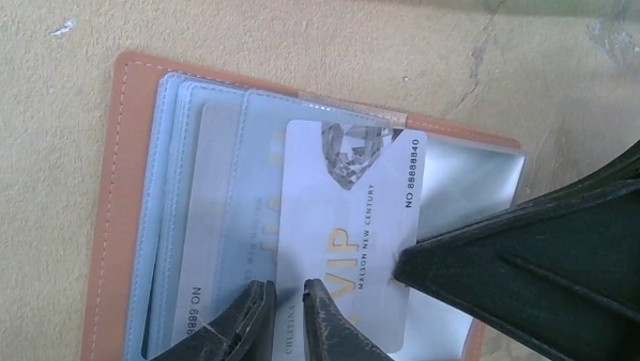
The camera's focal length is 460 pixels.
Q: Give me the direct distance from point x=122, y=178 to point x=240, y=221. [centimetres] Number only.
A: 3.9
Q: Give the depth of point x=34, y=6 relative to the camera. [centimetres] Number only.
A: 13.1
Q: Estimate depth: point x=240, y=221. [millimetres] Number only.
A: 144
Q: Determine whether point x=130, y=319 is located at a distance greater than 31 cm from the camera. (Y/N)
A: N.
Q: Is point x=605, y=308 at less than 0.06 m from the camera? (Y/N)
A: N.
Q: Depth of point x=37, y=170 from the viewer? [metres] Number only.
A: 0.133
